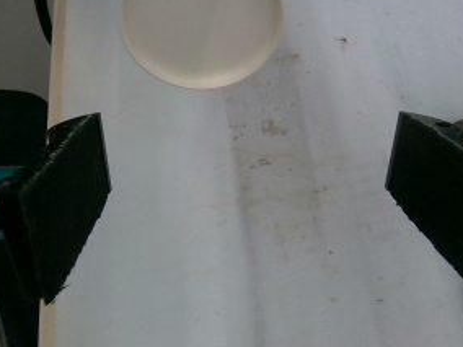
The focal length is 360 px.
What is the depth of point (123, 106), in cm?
30.3
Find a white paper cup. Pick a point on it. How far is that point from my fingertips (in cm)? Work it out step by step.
Where the fingertips would meet: pixel (247, 171), depth ≈ 11.2 cm
White paper cup: pixel (199, 0), depth ≈ 12.0 cm
Ahead = object depth - fingertip depth = 12.0 - 11.2 = 0.8 cm
Right of the fingertips ≈ -1.6 cm
Down from the fingertips ≈ -5.8 cm
Distance = √(ahead² + right² + down²) = √(0.8² + (-1.6)² + (-5.8)²) = 6.1 cm
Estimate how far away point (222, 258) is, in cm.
25.6
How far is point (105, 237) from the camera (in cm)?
26.2
